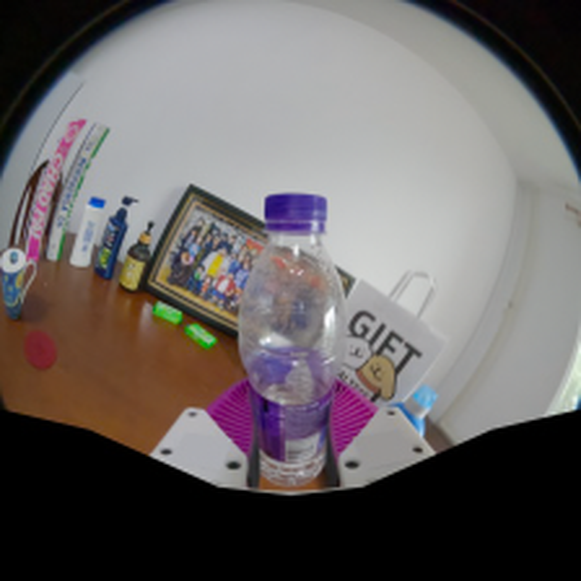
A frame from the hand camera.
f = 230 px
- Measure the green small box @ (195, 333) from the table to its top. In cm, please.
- Approximately 2.4 cm
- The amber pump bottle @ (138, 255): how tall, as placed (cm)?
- Approximately 16.1 cm
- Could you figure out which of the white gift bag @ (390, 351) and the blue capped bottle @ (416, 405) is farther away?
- The white gift bag
